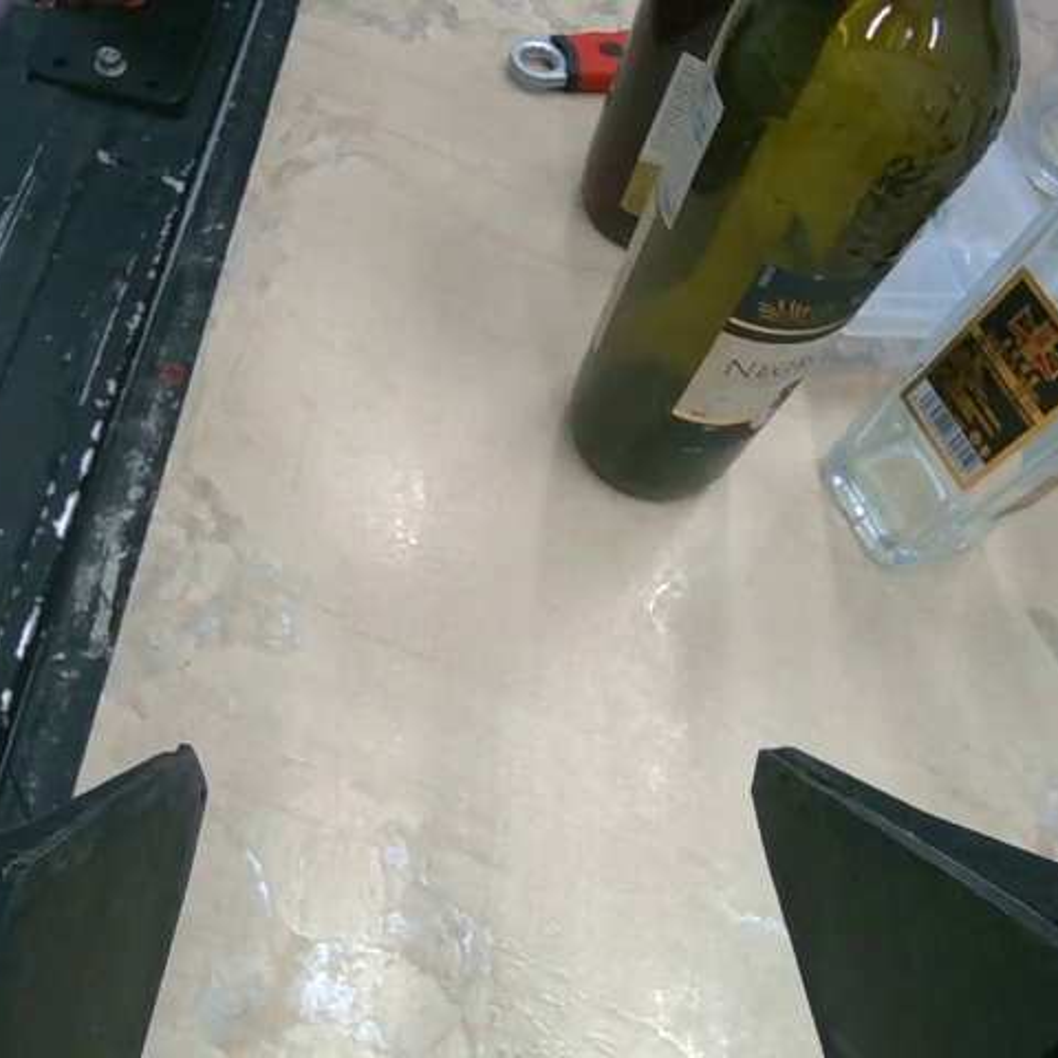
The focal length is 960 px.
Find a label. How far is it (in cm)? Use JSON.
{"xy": [1010, 373], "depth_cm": 31.6}
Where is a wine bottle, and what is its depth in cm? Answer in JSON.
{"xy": [622, 131], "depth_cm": 41.8}
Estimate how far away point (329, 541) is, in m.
0.360
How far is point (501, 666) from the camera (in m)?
0.350
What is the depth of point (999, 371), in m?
0.319
